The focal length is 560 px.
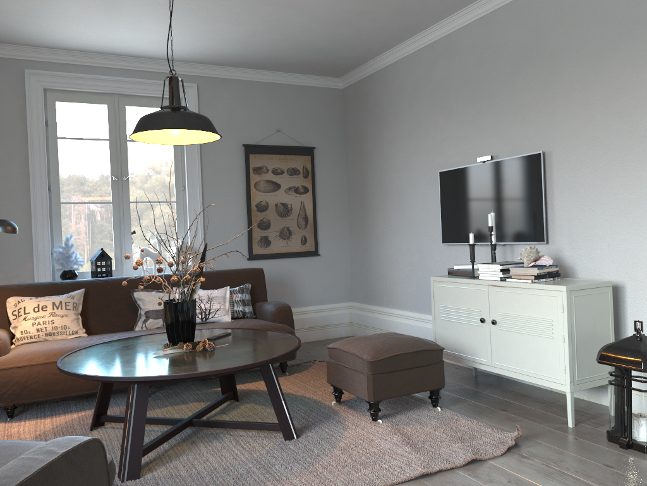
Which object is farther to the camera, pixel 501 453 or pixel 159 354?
pixel 159 354

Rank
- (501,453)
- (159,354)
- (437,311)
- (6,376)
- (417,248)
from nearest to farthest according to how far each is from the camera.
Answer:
(501,453) < (159,354) < (6,376) < (437,311) < (417,248)

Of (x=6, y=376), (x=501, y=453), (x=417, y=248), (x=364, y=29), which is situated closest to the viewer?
(x=501, y=453)

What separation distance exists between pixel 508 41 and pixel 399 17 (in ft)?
2.87

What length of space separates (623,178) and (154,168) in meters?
3.83

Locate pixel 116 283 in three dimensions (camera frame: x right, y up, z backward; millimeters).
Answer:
(-1622, -343, -4392)

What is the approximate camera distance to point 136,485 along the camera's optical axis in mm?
2492

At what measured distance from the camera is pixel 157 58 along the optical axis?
5.04 meters

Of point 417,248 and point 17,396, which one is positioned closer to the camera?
point 17,396

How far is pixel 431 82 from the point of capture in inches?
186

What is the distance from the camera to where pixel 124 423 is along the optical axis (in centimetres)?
264

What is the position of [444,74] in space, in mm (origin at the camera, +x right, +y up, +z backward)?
(985, 1335, -4559)

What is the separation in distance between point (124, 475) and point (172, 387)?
1629 millimetres

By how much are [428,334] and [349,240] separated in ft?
5.20

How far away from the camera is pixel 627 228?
321 centimetres

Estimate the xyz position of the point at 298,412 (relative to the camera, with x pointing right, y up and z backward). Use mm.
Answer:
(-153, -1056, -3426)

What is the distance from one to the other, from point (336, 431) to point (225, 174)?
3.08 metres

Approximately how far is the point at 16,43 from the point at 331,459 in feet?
13.4

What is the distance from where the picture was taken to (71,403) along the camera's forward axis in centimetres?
384

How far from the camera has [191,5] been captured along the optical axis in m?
3.94

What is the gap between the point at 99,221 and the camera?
16.2ft

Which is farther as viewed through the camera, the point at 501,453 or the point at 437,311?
the point at 437,311

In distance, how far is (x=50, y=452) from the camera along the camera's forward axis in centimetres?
146
